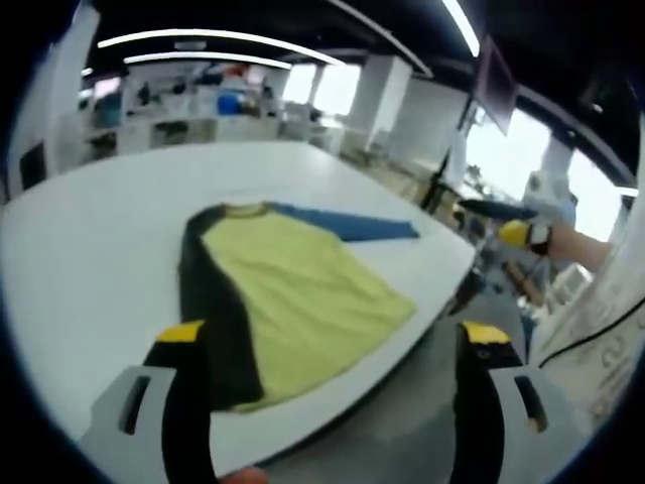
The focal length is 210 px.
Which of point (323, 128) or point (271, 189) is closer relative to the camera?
point (271, 189)

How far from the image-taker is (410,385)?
0.247 meters

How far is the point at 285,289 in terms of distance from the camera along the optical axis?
34.1 cm

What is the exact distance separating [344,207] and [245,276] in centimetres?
41.0

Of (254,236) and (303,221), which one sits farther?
(303,221)

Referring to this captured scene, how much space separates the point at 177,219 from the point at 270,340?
0.354 metres

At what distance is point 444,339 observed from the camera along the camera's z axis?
0.324 metres

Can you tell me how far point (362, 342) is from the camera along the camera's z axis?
295mm

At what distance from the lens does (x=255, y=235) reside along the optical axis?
1.418 ft

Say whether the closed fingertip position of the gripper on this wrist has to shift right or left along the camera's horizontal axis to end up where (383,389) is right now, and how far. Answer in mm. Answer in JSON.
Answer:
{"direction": "right", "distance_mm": 76}

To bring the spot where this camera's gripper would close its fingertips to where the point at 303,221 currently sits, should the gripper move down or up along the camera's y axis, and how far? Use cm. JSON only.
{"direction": "up", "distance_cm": 8.7}

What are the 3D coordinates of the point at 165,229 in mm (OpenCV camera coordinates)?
(-358, -15, 364)

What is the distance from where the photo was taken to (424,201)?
109.0 centimetres

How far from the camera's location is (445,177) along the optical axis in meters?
0.879

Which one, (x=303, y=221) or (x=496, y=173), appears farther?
(x=496, y=173)

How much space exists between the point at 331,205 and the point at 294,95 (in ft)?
26.849

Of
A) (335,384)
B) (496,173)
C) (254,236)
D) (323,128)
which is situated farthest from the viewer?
(496,173)

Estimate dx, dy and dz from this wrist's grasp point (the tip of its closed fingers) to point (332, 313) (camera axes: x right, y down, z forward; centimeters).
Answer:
(0.4, 7.3, 20.5)

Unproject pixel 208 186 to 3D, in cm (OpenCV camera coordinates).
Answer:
(-37.0, -15.1, 55.8)

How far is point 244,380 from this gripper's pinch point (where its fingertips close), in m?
0.171

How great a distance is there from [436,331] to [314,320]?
231 mm

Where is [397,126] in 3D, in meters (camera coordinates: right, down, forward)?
(1.720, -2.836, 4.863)

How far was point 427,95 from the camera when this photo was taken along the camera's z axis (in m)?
4.059

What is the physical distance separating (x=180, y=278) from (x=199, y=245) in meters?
0.076

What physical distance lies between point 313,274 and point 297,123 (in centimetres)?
237.2

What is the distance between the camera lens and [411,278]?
0.458 m

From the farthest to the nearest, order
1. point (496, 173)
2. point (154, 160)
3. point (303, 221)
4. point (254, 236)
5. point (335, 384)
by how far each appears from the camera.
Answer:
point (496, 173), point (154, 160), point (303, 221), point (254, 236), point (335, 384)
